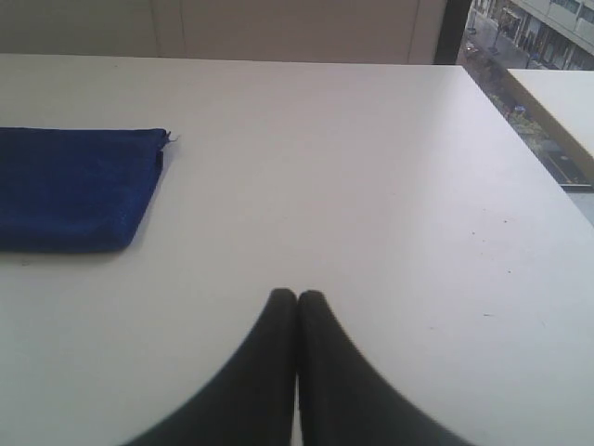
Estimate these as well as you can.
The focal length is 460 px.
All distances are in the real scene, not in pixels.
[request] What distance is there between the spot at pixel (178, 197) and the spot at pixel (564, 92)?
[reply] roughly 0.574 m
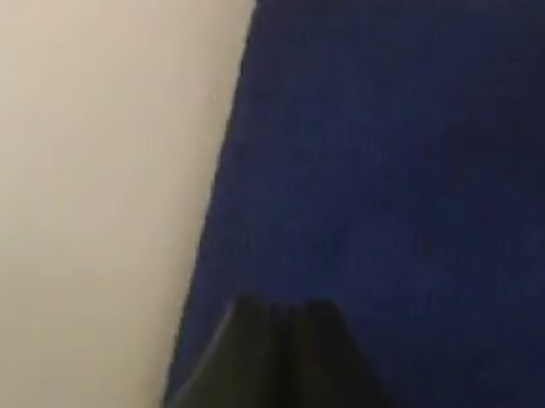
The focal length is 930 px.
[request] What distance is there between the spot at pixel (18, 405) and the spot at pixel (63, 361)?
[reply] roughly 0.011 m
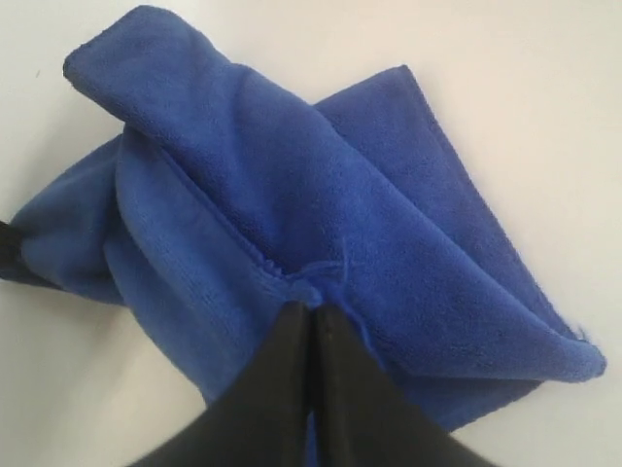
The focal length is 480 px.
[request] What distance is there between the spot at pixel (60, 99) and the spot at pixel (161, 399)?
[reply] roughly 0.212 m
